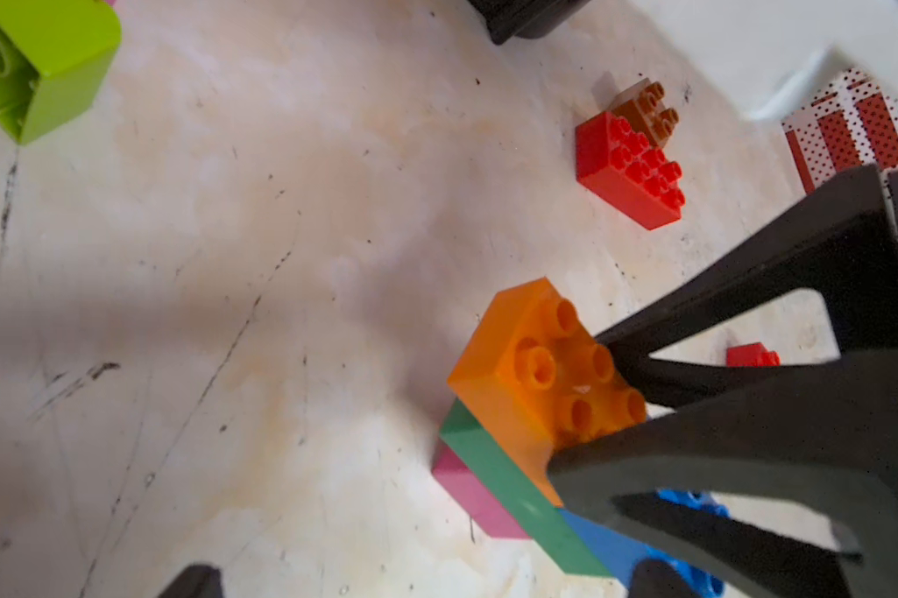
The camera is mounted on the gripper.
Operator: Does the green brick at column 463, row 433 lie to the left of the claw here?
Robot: no
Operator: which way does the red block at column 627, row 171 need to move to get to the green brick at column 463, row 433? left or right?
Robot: left
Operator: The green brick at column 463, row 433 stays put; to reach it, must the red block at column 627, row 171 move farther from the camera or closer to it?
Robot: closer
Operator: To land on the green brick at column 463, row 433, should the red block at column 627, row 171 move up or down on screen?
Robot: down
